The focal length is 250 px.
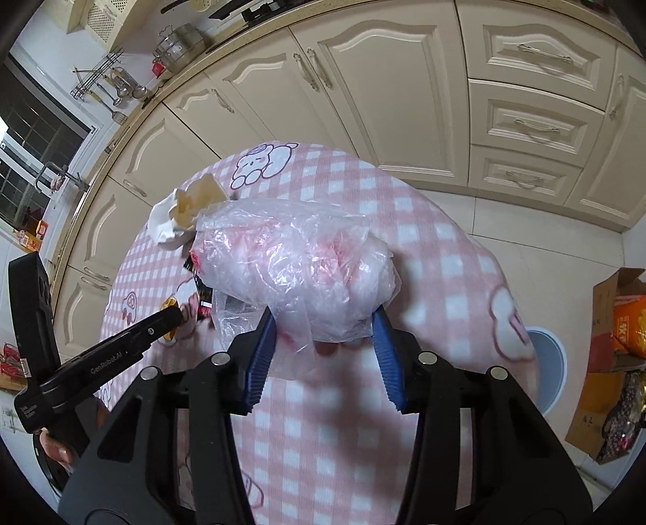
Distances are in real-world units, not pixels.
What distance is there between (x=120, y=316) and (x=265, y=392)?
301mm

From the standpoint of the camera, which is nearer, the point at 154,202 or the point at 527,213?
the point at 527,213

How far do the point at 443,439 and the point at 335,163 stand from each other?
199 mm

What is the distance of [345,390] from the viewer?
125mm

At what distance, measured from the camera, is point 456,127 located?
1.877 ft

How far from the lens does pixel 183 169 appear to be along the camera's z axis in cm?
106.5

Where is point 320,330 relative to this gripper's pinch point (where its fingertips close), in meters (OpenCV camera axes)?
(-0.003, 0.003, -0.012)

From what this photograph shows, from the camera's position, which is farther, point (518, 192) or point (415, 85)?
point (518, 192)

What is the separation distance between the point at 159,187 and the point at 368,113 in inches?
38.16

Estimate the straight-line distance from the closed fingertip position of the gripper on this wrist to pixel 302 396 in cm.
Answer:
5.5

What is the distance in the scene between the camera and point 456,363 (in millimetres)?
106

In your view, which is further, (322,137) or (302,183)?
(322,137)

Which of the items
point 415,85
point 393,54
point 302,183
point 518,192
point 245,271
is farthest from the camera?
point 518,192

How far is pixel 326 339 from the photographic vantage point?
0.122 metres

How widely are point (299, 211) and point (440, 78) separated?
0.590 metres

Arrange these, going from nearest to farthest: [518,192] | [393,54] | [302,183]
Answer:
[302,183]
[393,54]
[518,192]

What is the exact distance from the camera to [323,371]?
0.135 meters

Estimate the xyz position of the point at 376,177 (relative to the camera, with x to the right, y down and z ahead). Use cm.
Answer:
(3.9, -5.4, 18.0)

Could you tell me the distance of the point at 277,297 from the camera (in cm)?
11.1

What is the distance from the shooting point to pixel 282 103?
0.736 metres

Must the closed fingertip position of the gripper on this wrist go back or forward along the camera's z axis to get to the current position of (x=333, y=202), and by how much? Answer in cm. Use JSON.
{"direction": "forward", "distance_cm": 5.1}

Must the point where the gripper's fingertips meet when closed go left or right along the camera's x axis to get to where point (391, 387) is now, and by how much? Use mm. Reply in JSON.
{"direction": "right", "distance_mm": 23}

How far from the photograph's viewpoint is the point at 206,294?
7.08 inches

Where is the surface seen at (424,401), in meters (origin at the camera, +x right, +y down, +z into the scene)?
(0.031, 0.047, 0.061)

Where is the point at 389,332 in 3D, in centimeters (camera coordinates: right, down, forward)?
(2.6, 3.4, 9.5)

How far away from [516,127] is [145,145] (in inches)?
54.92

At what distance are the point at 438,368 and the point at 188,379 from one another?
8.5 centimetres
